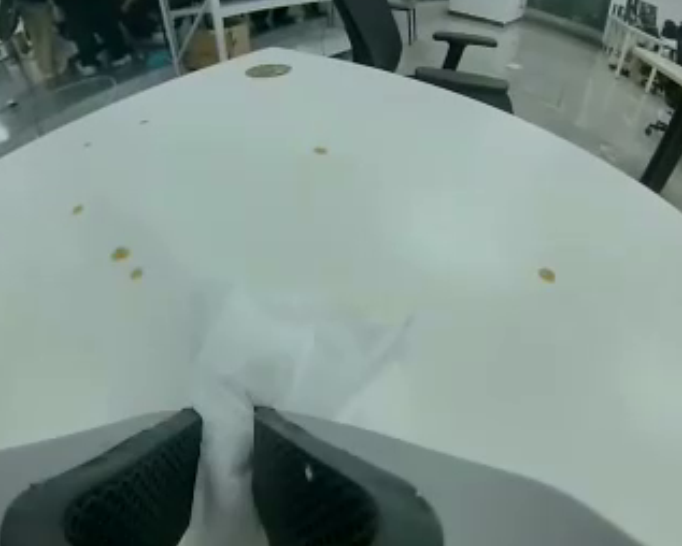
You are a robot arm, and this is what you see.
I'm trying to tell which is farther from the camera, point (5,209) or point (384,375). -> point (5,209)
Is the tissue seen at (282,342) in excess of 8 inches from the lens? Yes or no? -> no
